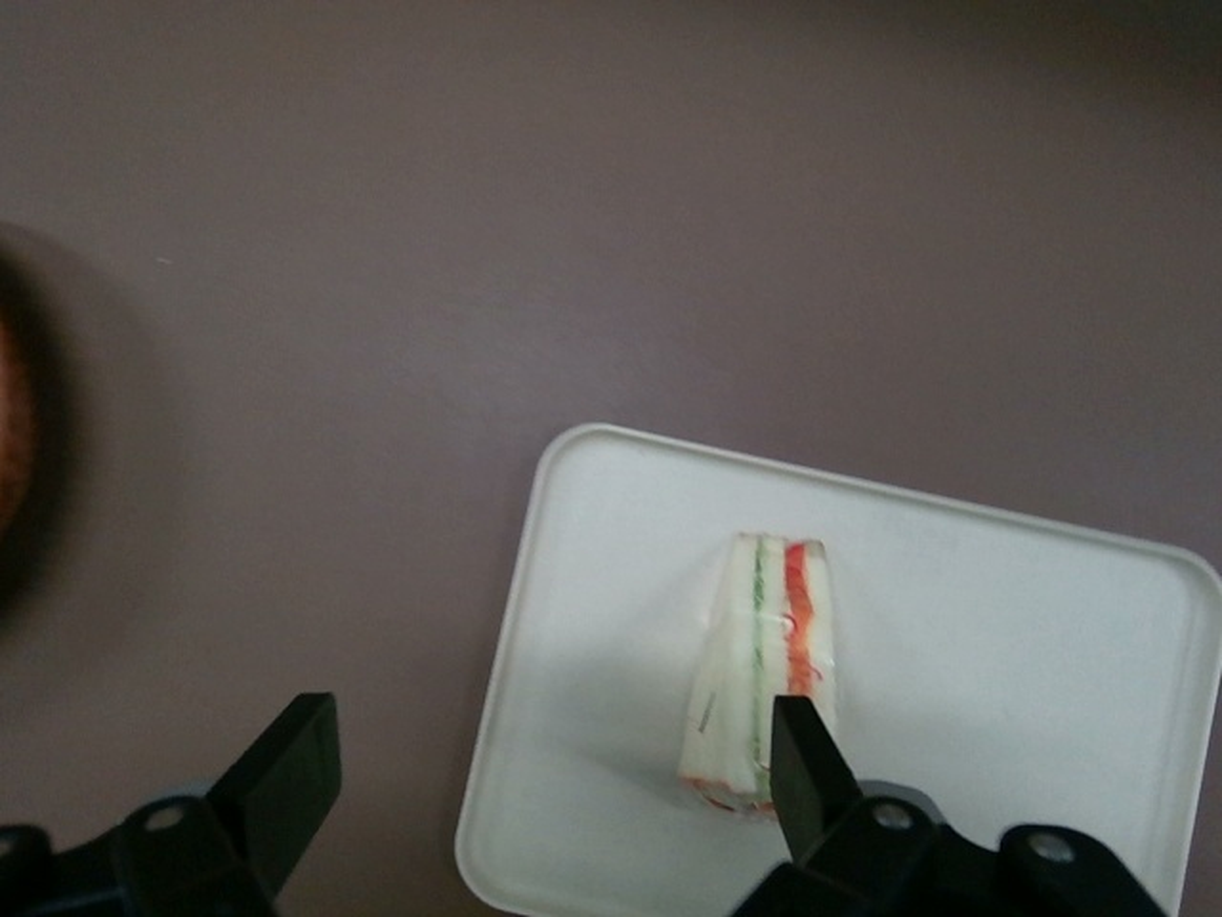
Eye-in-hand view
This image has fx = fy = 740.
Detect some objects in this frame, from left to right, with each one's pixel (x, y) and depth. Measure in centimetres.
brown round object: [18, 409], 38.2 cm
wrapped sandwich: [770, 635], 36.2 cm
white tray: [1007, 669], 40.2 cm

